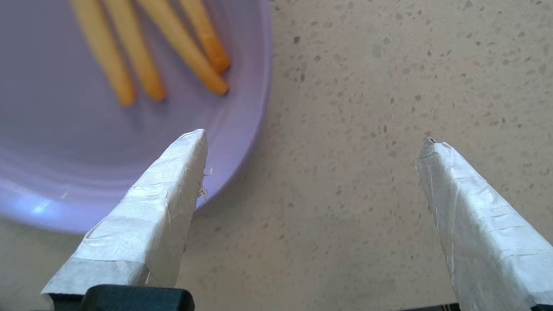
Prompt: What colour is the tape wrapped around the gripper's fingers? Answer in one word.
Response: White

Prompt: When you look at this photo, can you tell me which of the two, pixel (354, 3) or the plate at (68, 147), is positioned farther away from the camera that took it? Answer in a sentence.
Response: Comparing pixel (354, 3) with the plate at (68, 147), the object at greater depth is the plate at (68, 147).

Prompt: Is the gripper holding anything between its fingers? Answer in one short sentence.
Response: No, there is nothing between the gripper's fingers.

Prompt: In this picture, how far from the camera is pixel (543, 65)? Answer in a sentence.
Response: The camera is separated from pixel (543, 65) by 15.0cm.

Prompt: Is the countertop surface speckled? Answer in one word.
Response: Yes

